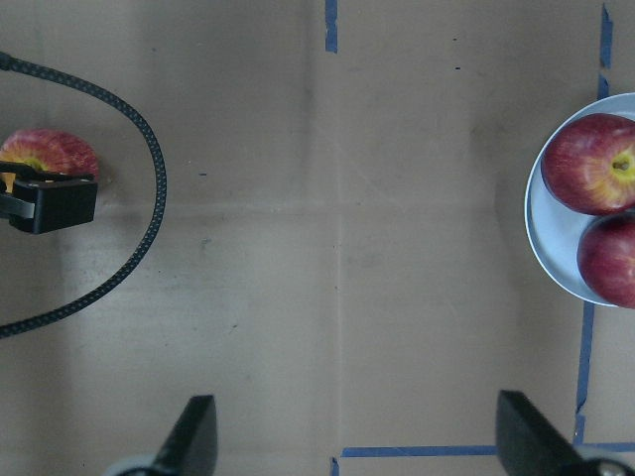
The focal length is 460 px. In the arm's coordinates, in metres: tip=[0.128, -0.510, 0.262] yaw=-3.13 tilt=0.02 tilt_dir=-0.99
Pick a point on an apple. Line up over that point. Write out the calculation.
Apple: pixel (587, 164)
Going straight down, the gripper lands at: (336, 279)
Offset right in the image: about 0.185 m
Offset up in the image: about 0.096 m
Image right, in the arm's axes = (cos(yaw), sin(yaw)) = (cos(-3.13), sin(-3.13)) = (-1.000, -0.012)
Image up, in the arm's axes = (-sin(yaw), cos(yaw)) = (0.012, -1.000)
Move = offset right * image right + offset up * image up = 0.185 * (-1.000, -0.012) + 0.096 * (0.012, -1.000) = (-0.184, -0.098) m
Target = tip + move = (0.128, -0.510) + (-0.184, -0.098) = (-0.056, -0.608) m
Distance to move = sqrt((-0.184)^2 + (-0.098)^2) = 0.208 m
Lined up to begin with (within 0.02 m)? 0.208 >= 0.02, so no
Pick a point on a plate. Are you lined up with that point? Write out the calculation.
Plate: pixel (557, 227)
Going straight down, the gripper lands at: (336, 279)
Offset right in the image: about 0.195 m
Offset up in the image: about 0.045 m
Image right, in the arm's axes = (cos(yaw), sin(yaw)) = (cos(-3.13), sin(-3.13)) = (-1.000, -0.012)
Image up, in the arm's axes = (-sin(yaw), cos(yaw)) = (0.012, -1.000)
Move = offset right * image right + offset up * image up = 0.195 * (-1.000, -0.012) + 0.045 * (0.012, -1.000) = (-0.194, -0.047) m
Target = tip + move = (0.128, -0.510) + (-0.194, -0.047) = (-0.066, -0.557) m
Distance to move = sqrt((-0.194)^2 + (-0.047)^2) = 0.200 m
Lined up (within 0.02 m)? 0.200 >= 0.02, so no
